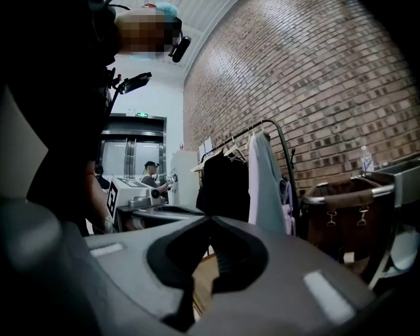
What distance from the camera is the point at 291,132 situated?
1.977 ft

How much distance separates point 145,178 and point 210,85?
6.686 feet

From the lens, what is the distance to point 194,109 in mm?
2199

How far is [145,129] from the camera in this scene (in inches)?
96.91

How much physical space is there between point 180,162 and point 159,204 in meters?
1.657

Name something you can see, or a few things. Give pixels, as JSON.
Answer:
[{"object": "brick wall", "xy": [316, 79]}, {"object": "brown canvas cart", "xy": [348, 210]}]

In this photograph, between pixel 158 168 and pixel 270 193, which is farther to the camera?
pixel 158 168

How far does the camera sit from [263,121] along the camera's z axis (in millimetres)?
592

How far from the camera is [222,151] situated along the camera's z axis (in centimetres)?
87.5

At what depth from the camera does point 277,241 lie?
0.051m

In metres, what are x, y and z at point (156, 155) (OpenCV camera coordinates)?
(-1.517, -0.346, 2.553)

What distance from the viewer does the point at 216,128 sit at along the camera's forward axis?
4.706 feet

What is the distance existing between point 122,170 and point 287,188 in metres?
3.207

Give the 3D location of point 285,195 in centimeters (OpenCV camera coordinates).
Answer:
(40.0, 14.6, 45.4)

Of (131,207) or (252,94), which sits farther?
(252,94)

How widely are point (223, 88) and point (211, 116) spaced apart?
0.488 meters

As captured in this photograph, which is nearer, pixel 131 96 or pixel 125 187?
pixel 125 187

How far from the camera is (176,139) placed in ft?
8.939
